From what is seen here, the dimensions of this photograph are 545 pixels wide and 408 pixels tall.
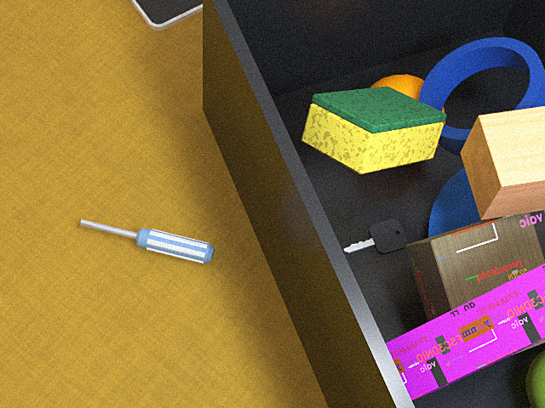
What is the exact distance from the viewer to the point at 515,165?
58.1cm

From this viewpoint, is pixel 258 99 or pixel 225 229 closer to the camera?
pixel 258 99

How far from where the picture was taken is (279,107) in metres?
0.778

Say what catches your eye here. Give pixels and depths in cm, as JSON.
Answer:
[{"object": "screwdriver", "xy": [162, 242], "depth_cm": 70.1}, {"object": "sponge", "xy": [372, 128], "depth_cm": 58.9}]

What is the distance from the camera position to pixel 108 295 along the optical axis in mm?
696

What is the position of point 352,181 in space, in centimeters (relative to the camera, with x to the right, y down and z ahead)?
(6.7, -1.9, 75.1)

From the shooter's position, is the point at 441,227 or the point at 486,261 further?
the point at 441,227

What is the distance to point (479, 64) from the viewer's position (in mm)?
697

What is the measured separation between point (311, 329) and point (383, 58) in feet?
0.911

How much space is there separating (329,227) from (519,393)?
242mm

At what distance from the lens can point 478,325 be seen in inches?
20.67

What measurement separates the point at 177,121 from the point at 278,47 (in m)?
0.115

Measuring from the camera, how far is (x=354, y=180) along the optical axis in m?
0.752

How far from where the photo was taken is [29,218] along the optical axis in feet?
2.360

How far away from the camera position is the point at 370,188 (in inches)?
29.50

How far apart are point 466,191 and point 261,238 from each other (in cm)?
17.5

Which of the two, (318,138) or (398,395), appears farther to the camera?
(318,138)

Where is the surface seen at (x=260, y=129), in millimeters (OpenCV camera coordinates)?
(-8, -50, 600)
